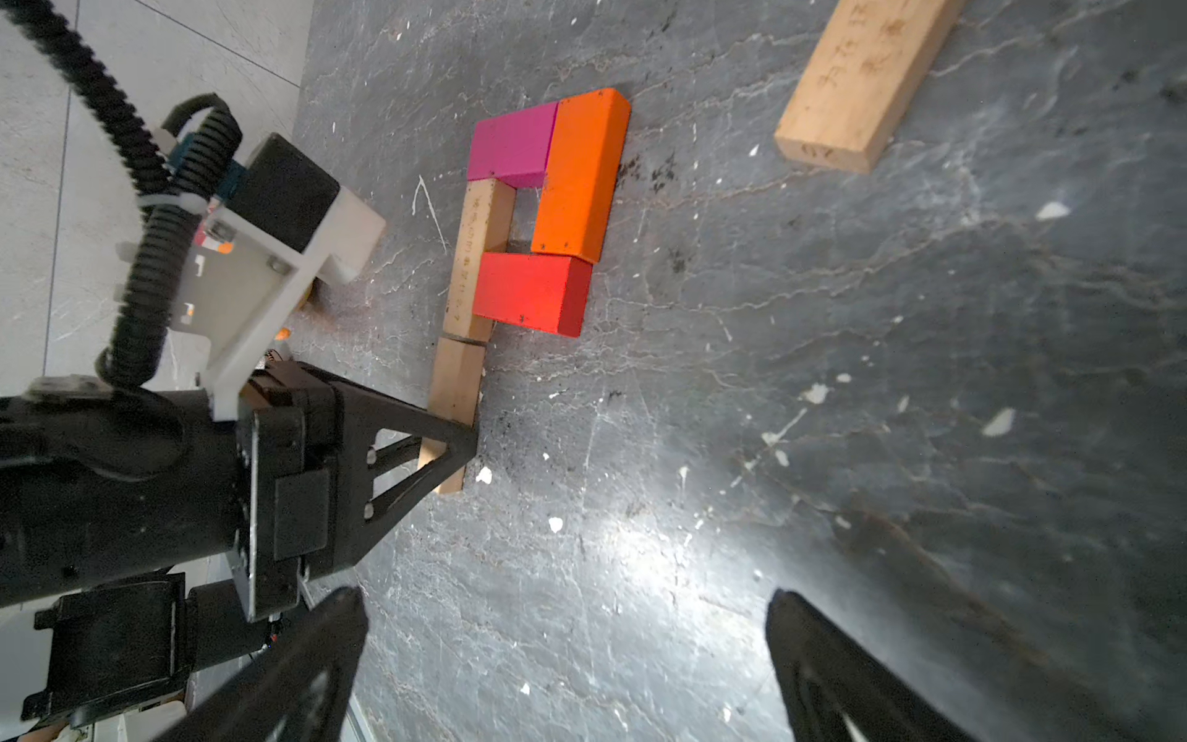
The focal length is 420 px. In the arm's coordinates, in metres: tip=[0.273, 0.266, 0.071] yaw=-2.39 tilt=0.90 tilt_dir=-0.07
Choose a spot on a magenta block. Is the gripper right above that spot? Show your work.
Magenta block: at (510, 144)
Where the gripper would land: (694, 553)
Offset right in the picture ≈ -0.076 m
Offset up in the picture ≈ 0.167 m
Picture right, in the arm's axes = (cos(yaw), sin(yaw)) = (cos(-2.39), sin(-2.39)) = (-0.731, -0.683)
Picture up, in the arm's axes = (-sin(yaw), cos(yaw)) = (0.683, -0.731)
Move = offset right · picture right + offset up · picture up = -0.076 · (-0.731, -0.683) + 0.167 · (0.683, -0.731) = (0.170, -0.070) m
Goal = tip + move = (0.273, 0.266) + (0.170, -0.070) = (0.443, 0.196) m
Length of the move = √(0.170² + (-0.070)²) = 0.184 m
Lined up (within 0.02 m)? 0.184 ≥ 0.02, so no
